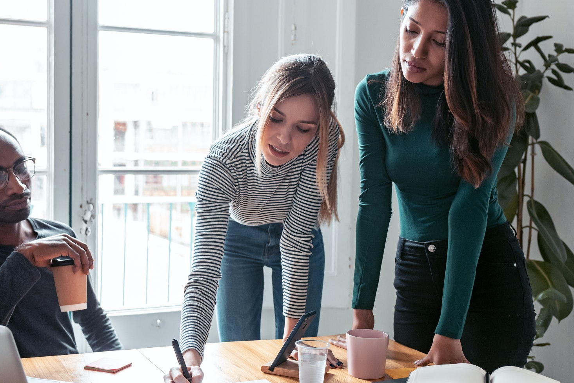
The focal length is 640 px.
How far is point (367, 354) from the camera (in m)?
1.26
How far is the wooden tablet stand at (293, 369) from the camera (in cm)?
125.7
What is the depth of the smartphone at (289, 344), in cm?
122.9
